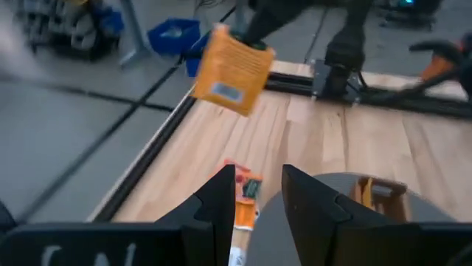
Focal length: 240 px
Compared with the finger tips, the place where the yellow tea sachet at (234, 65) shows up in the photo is higher.
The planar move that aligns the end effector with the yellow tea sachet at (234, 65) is 14 millimeters left and 39 millimeters up.
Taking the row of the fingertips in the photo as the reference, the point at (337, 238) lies below it.
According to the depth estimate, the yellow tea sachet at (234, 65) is 251 millimeters from the camera.
